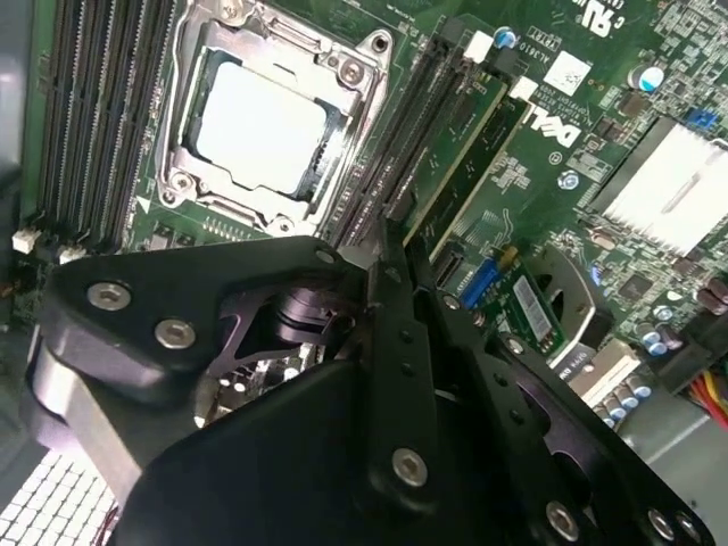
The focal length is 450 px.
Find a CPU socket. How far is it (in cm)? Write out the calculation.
Location: (267, 120)
Edges: (172, 98), (363, 140)
Span in the image = √((363 − 172)² + (140 − 98)²) = 196 px
Physical span ≈ 7.6 cm
Distance = focal length × physical span ÷ span in the image = 450 × 7.6 ÷ 196 = 17.4 cm
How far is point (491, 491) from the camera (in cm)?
7.4
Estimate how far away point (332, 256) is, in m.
0.127
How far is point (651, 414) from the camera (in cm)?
23.7
